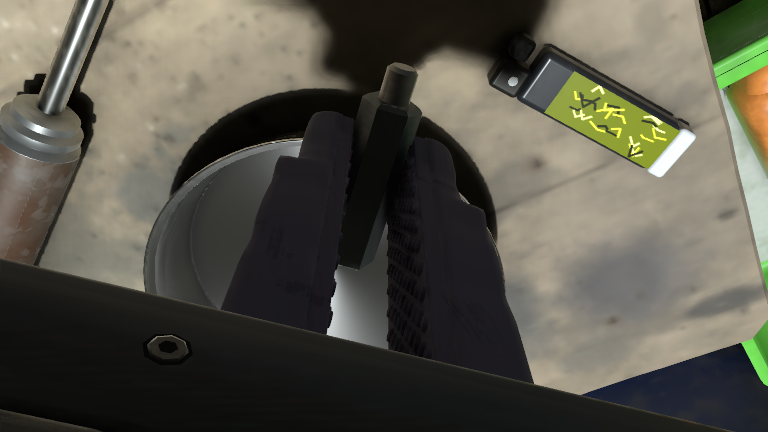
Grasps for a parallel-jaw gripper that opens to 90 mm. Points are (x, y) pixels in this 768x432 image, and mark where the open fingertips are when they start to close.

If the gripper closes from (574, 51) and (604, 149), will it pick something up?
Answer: No

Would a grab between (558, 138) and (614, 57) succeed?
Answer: Yes

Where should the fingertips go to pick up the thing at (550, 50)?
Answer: [[556, 146], [627, 53]]

